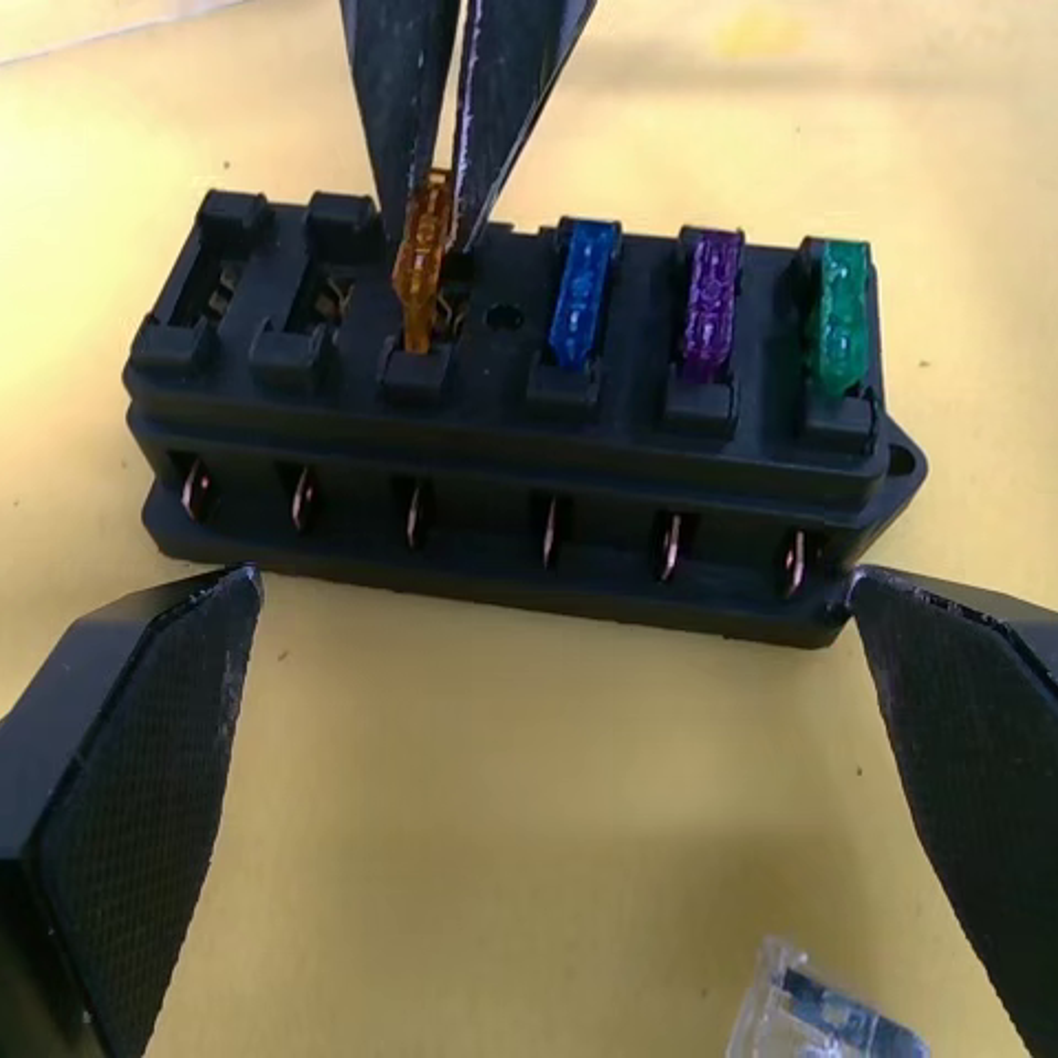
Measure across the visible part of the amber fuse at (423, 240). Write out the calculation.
Real size ~ 2.3 cm
Edges: (406, 352), (435, 165)
Size in pixels = sqrt((435 - 406)**2 + (352 - 165)**2) = 189 px
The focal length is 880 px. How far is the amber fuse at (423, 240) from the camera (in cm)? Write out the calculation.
Distance from the camera = focal length * real size / size in pixels = 880 * 2.3 / 189 = 10.7 cm
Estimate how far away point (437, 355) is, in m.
0.10
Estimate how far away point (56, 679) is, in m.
0.07
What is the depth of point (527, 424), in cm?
10.2
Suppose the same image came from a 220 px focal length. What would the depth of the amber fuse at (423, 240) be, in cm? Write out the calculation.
Distance from the camera = focal length * real size / size in pixels = 220 * 2.3 / 189 = 2.7 cm
